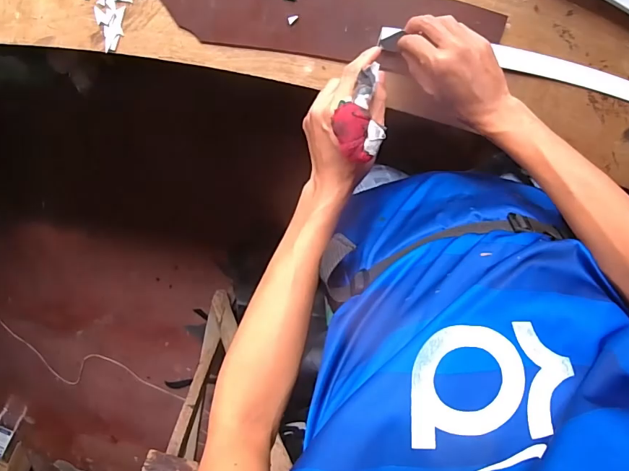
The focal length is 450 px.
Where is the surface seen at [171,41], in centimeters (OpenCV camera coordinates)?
(-17.8, -23.2, 48.2)

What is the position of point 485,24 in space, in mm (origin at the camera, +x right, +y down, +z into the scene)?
(186, -242, 436)

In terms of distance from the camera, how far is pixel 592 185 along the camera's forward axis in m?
0.33

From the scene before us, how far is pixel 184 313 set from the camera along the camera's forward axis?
165.7 cm

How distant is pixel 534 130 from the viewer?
373mm

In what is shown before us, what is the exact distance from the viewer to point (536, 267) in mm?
314

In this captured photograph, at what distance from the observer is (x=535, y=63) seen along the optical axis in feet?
1.47

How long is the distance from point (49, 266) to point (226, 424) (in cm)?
160.9

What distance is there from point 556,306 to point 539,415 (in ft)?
0.30

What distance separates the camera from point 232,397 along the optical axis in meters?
0.36

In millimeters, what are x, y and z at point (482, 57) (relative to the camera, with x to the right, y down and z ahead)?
(155, -172, 379)

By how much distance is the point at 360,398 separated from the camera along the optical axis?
26.3 centimetres

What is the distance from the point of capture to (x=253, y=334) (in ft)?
1.27

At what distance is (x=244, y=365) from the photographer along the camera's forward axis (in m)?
0.37
